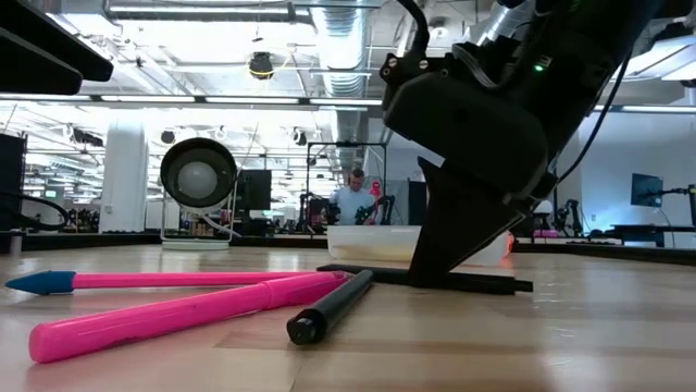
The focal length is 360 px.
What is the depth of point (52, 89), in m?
0.160
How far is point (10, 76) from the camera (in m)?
0.151
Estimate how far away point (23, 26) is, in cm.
18.8
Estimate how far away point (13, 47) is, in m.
0.147
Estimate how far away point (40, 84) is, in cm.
15.7
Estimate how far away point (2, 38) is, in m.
0.144
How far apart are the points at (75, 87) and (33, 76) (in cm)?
1.5
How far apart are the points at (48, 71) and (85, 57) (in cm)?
4.9
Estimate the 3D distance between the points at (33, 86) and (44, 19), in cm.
6.1
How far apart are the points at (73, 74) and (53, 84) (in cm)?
0.9
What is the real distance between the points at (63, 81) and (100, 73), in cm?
4.7
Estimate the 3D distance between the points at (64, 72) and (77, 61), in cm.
4.9
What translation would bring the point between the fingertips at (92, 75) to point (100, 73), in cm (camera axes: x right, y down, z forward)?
-0.9, -0.7, 1.8
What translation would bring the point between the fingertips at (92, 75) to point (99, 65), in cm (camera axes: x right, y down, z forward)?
-0.8, -1.1, 1.6
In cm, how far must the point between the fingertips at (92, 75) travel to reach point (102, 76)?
2.1
